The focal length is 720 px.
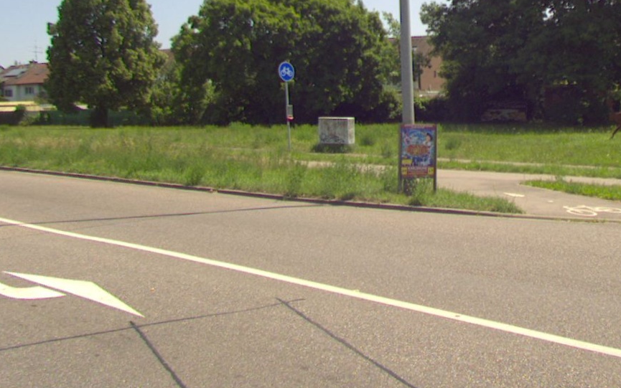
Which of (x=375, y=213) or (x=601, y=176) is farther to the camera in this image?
(x=601, y=176)

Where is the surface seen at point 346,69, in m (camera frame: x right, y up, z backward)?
(2.42, 8.02, -47.39)

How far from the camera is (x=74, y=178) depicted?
18.1 metres

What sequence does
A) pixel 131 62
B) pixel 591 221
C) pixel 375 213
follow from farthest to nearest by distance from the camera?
pixel 131 62
pixel 375 213
pixel 591 221

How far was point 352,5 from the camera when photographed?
49.2 m

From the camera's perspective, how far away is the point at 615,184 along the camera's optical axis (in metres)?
13.3

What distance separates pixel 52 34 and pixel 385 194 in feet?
173

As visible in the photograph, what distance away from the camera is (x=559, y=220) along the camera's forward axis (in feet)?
30.9

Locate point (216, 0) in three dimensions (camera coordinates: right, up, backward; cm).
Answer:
(-630, 1271, -4852)

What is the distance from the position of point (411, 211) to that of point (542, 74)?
1080 inches

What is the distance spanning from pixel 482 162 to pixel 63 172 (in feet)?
34.4

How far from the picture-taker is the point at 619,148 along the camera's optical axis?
2015 cm

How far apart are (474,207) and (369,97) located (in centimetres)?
4252

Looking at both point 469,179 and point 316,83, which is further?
point 316,83

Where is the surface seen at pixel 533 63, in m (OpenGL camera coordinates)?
(11.47, 6.48, -35.39)

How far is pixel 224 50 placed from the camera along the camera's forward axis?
46445mm

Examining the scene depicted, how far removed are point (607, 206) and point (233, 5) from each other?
4008 cm

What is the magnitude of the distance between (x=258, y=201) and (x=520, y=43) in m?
29.0

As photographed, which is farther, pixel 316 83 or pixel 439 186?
pixel 316 83

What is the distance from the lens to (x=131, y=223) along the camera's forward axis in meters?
10.4

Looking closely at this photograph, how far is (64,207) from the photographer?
41.5ft

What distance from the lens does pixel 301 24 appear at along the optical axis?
4747 cm

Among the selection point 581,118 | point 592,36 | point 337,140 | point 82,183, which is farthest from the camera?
point 581,118
